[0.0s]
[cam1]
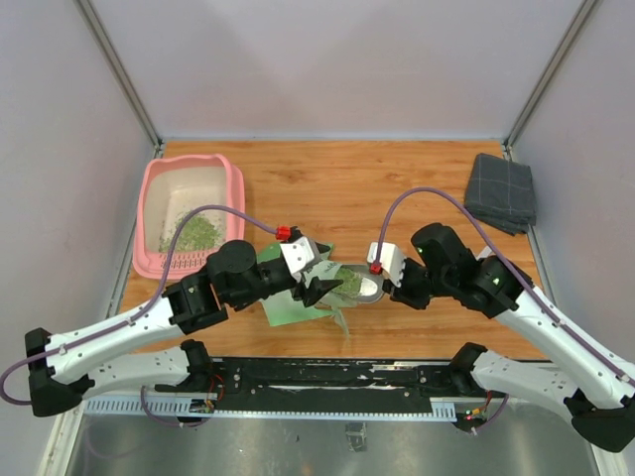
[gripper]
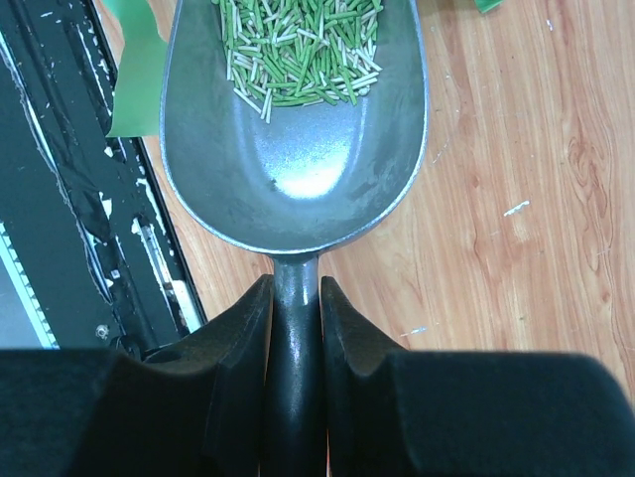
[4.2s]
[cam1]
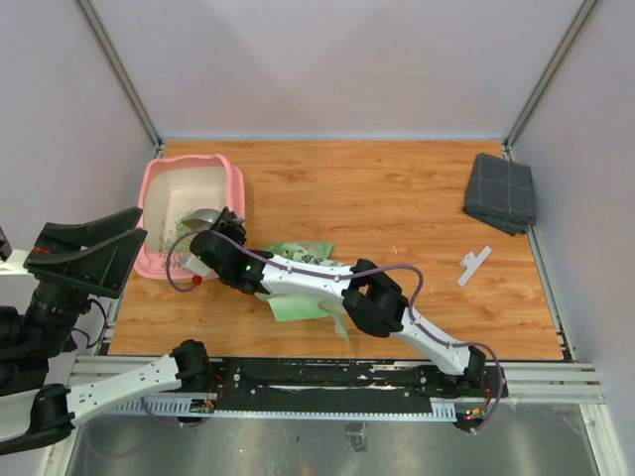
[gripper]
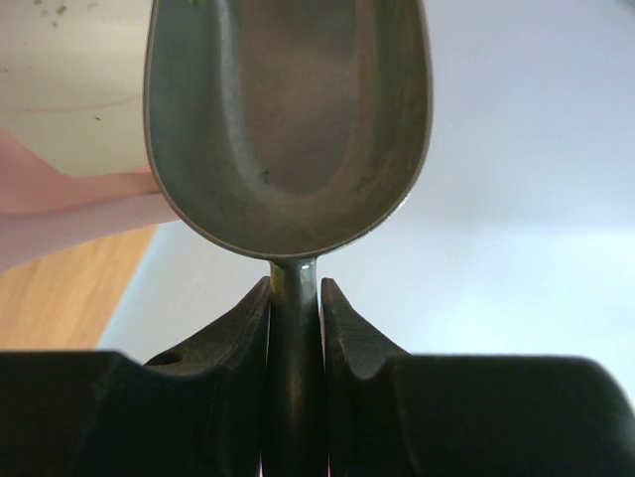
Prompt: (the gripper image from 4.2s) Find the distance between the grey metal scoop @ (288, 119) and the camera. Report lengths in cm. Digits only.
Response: 14.2

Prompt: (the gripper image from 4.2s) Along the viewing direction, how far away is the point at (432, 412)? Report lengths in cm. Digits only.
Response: 3.1

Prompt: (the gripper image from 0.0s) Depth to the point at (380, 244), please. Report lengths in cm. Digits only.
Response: 34.0

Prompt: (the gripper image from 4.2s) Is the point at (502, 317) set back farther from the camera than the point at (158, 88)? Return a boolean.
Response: true

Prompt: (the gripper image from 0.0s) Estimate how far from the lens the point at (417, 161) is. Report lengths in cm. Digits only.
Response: 11.3

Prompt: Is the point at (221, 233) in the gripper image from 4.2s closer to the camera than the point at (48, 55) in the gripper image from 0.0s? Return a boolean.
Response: true

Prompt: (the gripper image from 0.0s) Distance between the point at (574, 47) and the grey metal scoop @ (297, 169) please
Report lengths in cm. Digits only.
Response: 32.5

